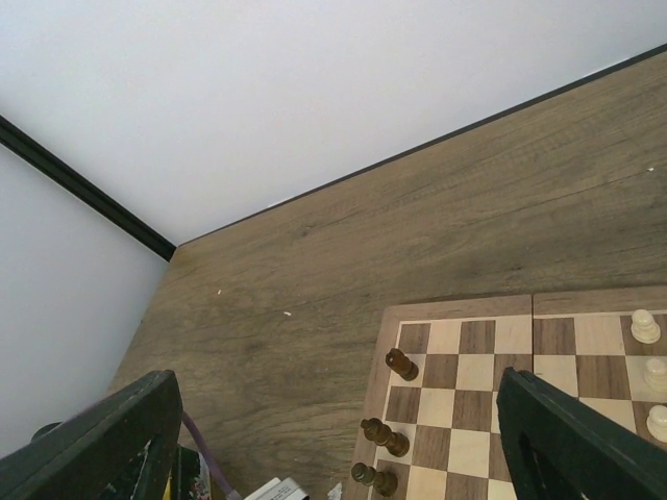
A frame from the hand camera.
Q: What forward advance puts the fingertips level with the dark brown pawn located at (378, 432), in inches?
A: around 5.6 inches
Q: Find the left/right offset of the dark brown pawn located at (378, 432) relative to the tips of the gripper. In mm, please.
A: 31 millimeters right
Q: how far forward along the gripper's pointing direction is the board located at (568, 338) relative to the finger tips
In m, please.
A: around 0.178 meters
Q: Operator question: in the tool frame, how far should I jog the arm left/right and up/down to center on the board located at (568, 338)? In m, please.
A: 0.175 meters right and 0.117 meters down
